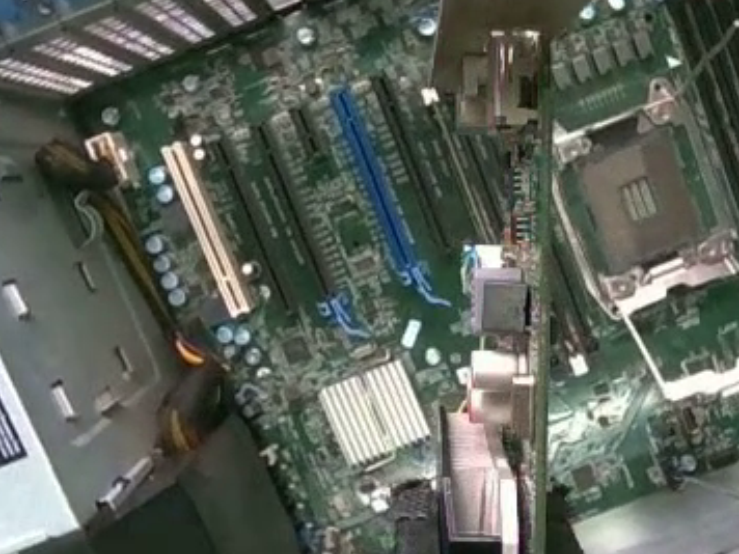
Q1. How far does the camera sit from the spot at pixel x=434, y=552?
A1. 4.8 in

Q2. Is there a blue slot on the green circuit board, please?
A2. Yes, there is.

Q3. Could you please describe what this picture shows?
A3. It shows the inside of a computer case with a green motherboard, several expansion slots, a ribbed silver heatsink, bundled cables, and another circuit board seen edge-on in front.

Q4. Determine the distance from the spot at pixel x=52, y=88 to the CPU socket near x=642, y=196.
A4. 10.7 in

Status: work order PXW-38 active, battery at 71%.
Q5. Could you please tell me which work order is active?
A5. PXW-38

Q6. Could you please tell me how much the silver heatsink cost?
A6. I'm afraid the photo can't tell me what the heatsink cost.

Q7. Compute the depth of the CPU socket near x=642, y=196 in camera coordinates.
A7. 15.2 in

